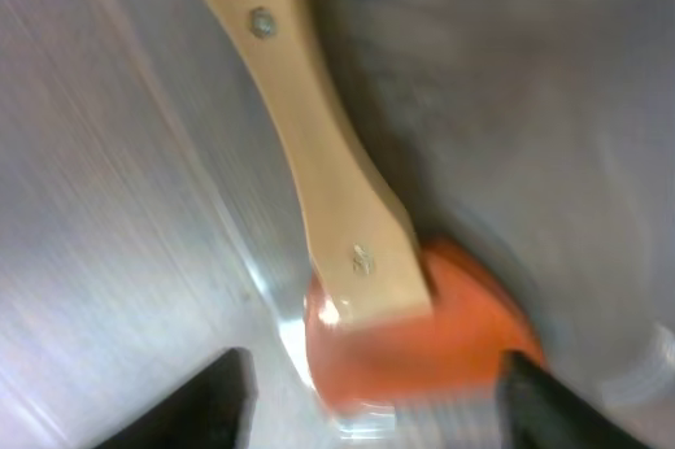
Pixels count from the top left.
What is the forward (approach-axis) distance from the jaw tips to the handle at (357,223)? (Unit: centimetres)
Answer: approx. 4.9 cm
